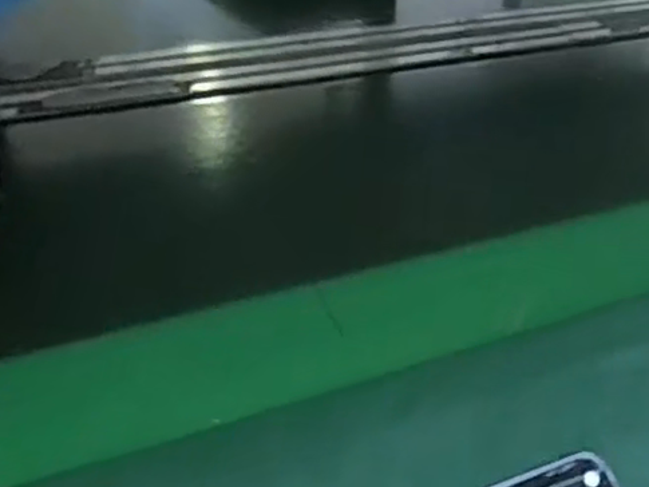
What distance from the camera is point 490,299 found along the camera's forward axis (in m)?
0.58

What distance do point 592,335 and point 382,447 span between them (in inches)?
6.39

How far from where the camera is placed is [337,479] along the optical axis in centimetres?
46.8

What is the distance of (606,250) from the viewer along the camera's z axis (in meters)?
0.59

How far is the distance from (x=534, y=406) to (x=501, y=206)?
735mm

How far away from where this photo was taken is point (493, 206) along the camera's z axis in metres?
1.22

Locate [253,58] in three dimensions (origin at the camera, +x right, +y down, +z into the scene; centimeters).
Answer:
(-7.0, -19.3, 89.4)

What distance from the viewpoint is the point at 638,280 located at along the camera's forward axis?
578 mm

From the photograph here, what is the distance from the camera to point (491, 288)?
1.921 ft

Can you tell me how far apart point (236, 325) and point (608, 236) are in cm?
27.3

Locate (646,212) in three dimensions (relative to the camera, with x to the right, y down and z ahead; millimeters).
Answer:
(254, -24, 643)

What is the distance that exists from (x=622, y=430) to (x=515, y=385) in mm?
69

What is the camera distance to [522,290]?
58.2 cm

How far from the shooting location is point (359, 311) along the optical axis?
0.58m

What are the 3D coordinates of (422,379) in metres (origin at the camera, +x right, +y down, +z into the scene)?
(0.062, 0.083, 0.527)

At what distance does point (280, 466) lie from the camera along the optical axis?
471 mm

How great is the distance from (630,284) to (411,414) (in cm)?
19.1
